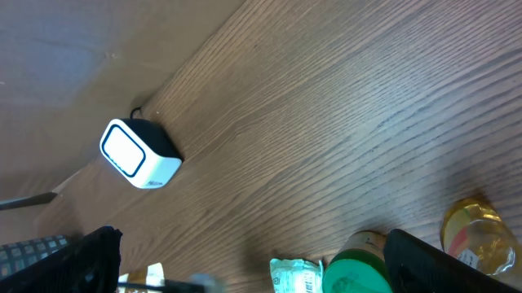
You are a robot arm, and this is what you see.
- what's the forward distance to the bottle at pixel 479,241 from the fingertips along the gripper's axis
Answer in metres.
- 0.080 meters
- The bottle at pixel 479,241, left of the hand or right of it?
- right
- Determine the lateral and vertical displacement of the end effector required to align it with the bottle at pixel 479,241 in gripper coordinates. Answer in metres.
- right 0.167 meters / down 0.078 meters
